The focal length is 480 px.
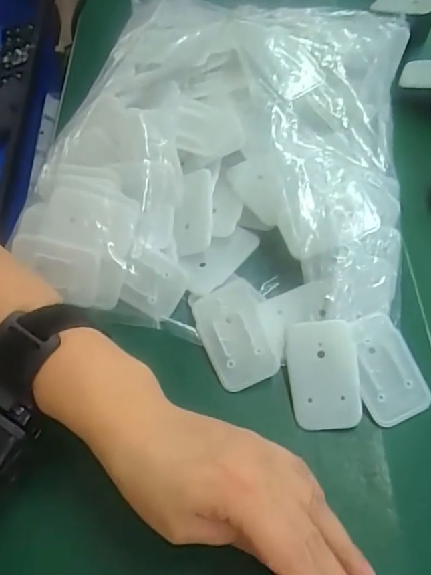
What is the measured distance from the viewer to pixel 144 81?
381 millimetres

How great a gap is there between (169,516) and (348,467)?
122 millimetres

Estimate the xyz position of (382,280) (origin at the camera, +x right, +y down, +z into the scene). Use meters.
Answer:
(0.115, -0.005, 0.329)

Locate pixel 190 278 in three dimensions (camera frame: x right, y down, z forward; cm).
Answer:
(-1.8, -0.7, 35.1)

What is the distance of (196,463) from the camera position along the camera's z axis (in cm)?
22.9

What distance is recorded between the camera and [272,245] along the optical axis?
0.363 metres

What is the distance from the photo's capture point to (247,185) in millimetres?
377

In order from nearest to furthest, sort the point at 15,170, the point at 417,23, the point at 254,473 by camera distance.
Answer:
the point at 254,473
the point at 417,23
the point at 15,170

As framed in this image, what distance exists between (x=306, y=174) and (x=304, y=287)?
0.079 m

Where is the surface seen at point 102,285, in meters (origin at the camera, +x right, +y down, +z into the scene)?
(-0.080, -0.001, 0.346)

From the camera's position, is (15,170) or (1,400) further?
(15,170)

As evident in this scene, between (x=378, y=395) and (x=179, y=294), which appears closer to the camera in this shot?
(x=378, y=395)

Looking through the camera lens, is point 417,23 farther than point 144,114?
Yes

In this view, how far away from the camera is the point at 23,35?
0.716 meters

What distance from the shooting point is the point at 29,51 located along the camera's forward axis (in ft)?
2.291

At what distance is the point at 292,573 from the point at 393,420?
0.125 meters

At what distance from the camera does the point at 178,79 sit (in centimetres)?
39.2

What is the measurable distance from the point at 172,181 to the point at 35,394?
0.586ft

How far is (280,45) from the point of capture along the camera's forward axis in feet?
1.249

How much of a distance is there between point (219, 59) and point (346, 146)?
133 millimetres

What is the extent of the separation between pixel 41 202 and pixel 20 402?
0.160 meters

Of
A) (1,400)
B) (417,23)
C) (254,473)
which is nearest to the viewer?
(254,473)

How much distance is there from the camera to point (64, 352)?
0.262 meters
